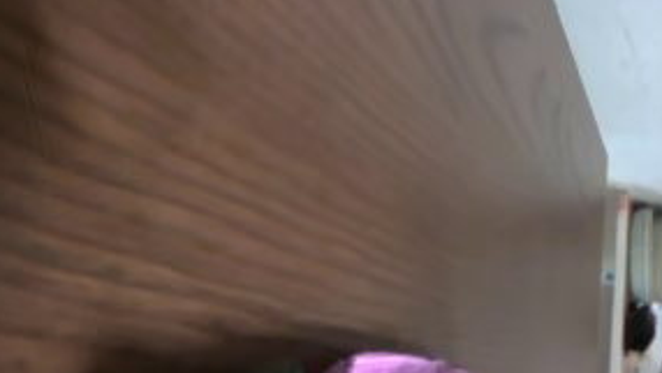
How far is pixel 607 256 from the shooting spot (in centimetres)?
123.8

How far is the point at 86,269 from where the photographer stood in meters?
0.147

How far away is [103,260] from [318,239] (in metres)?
0.086

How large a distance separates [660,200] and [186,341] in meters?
1.236

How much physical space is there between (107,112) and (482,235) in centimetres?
28.2

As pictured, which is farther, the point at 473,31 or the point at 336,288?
the point at 473,31

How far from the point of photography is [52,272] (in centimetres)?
14.0

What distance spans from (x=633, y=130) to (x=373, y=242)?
0.746m

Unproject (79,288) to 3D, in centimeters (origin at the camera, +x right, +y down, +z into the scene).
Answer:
(-4.4, 1.8, 14.7)

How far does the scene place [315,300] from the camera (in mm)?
229

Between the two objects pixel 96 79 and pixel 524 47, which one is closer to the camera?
pixel 96 79

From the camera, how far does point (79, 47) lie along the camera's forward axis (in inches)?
5.56

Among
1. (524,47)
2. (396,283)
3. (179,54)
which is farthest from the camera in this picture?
(524,47)

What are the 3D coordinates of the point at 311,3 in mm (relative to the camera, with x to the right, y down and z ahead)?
(-5, -52, 215)

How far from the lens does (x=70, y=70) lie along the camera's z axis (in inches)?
5.50

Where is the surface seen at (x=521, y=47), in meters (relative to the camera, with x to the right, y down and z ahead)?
(0.123, -0.089, 0.467)

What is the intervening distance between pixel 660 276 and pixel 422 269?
1157 mm

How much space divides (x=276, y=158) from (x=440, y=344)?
0.173 meters

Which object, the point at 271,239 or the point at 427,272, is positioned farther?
the point at 427,272

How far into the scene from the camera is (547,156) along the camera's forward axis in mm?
575

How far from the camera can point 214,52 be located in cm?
17.6

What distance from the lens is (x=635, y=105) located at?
2.716ft

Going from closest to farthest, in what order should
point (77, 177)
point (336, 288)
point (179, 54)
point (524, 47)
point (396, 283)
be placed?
point (77, 177), point (179, 54), point (336, 288), point (396, 283), point (524, 47)
